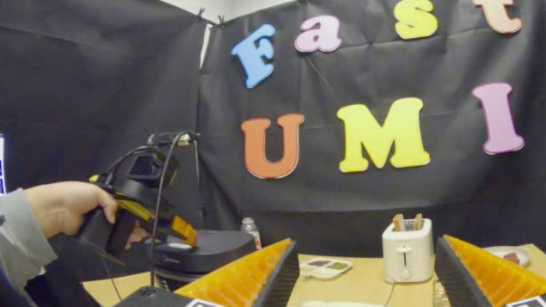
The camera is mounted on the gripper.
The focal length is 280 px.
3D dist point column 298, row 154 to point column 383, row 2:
0.944 meters.
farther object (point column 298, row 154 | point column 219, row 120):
Point column 219, row 120.
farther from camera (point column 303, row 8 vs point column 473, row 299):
Point column 303, row 8.
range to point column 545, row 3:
0.627 meters.
